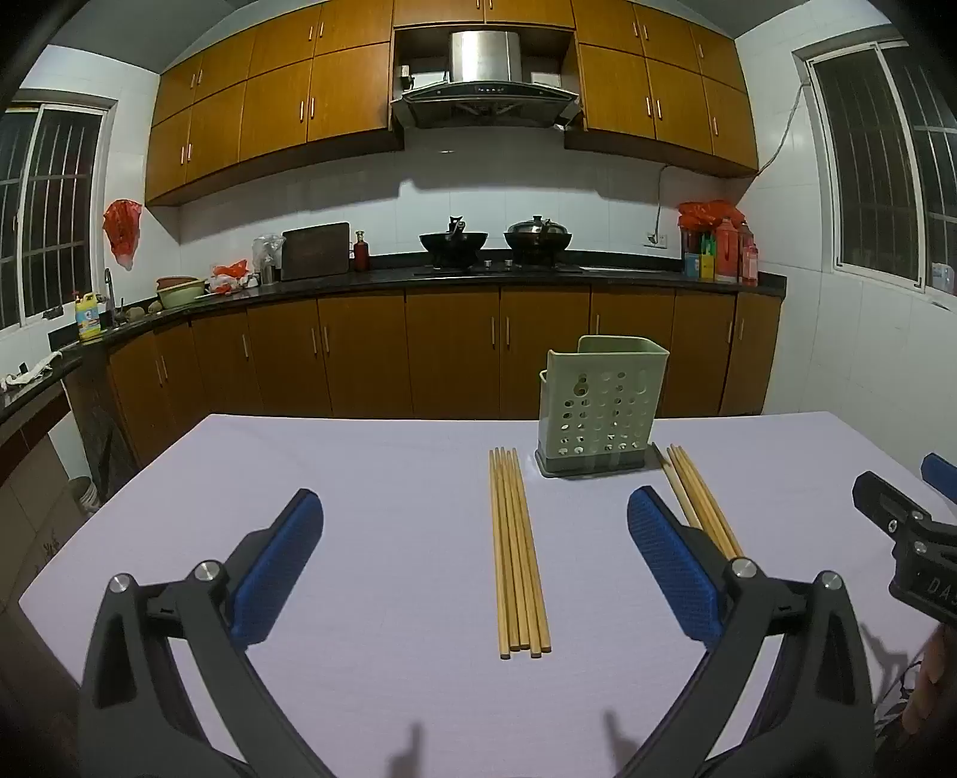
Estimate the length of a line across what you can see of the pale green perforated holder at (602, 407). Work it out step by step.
Real size ≈ 16.3 cm
Opposite edges: (599, 473), (605, 335)
Size in pixels = sqrt((605 - 599)^2 + (473 - 335)^2) = 138 px
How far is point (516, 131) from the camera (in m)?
1.713
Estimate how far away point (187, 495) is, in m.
0.347
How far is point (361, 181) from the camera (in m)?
1.781
